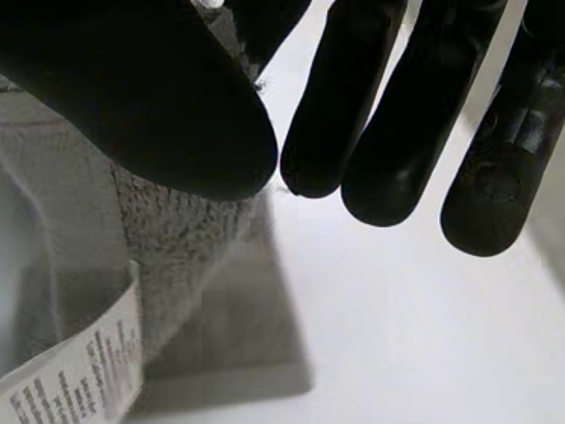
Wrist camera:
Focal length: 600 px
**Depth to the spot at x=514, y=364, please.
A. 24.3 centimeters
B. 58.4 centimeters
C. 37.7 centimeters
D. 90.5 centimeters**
B

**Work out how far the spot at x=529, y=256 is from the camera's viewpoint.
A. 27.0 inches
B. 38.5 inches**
A

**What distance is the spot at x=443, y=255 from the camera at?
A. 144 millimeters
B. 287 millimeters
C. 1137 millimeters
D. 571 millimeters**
D

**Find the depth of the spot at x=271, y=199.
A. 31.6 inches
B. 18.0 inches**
B

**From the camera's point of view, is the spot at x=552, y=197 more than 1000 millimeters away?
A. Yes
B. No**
B

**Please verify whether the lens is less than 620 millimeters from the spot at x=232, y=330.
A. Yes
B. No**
A

